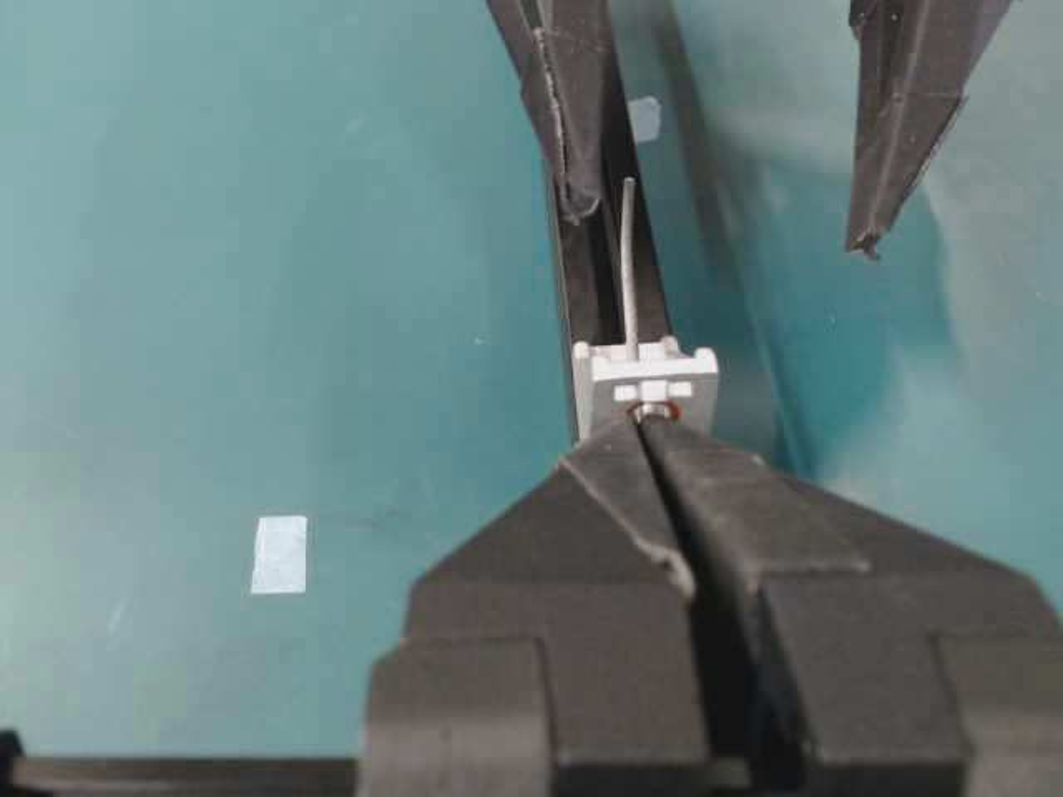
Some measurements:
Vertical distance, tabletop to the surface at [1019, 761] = 5.2 inches
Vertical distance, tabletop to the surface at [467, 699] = 5.2 inches
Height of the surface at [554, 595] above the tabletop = 5.0 inches
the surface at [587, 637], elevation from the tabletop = 5.1 inches
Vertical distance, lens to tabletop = 7.5 inches
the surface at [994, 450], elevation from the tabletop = 0.0 inches
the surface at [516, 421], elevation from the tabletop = 0.0 inches
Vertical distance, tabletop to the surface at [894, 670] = 5.1 inches
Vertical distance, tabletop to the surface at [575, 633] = 5.1 inches
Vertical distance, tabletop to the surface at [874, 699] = 5.2 inches
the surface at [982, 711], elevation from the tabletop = 5.2 inches
